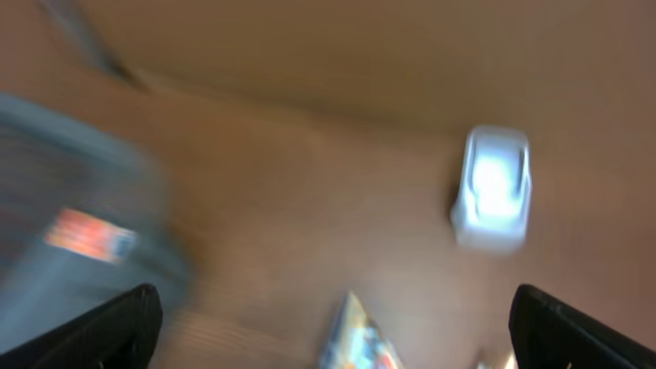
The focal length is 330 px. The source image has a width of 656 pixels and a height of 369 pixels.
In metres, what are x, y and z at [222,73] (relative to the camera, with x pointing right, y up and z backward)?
(-0.197, 0.209, -0.615)

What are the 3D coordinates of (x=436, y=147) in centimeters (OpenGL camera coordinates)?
(19.7, 7.1, -61.3)

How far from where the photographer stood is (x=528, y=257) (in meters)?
0.523

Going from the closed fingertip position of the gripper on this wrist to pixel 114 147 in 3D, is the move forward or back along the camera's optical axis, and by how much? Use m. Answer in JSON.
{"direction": "forward", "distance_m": 0.178}

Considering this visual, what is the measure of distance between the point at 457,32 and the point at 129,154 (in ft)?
1.290

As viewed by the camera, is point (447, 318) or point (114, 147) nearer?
point (114, 147)

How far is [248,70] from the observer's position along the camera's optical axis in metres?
0.587

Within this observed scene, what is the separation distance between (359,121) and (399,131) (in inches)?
3.00

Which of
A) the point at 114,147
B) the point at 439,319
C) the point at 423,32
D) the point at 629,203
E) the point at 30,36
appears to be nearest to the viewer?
the point at 114,147

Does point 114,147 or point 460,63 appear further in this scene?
point 460,63

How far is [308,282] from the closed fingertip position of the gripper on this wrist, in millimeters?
422

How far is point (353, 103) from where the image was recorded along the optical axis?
0.583m

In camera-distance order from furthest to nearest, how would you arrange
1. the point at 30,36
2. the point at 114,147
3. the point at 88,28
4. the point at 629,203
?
1. the point at 30,36
2. the point at 88,28
3. the point at 629,203
4. the point at 114,147

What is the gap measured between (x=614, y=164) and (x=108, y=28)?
0.905 m

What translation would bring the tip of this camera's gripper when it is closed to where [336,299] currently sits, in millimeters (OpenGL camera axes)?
(12, -134, -395)

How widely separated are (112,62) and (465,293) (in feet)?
2.624

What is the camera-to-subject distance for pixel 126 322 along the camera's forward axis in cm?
7.8

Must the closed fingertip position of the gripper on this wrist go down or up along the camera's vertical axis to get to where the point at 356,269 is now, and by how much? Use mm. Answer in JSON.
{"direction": "down", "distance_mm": 94}

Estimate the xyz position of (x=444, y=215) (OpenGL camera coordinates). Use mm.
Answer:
(192, -50, -555)

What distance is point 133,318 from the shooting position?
3.18 inches

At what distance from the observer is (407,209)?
0.559 m

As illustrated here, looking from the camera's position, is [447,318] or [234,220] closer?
[447,318]

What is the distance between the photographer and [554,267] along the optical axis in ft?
1.693

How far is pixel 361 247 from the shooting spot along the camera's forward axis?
0.529 metres

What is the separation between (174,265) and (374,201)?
32.0cm

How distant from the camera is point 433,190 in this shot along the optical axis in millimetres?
578

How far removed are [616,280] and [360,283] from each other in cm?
39.6
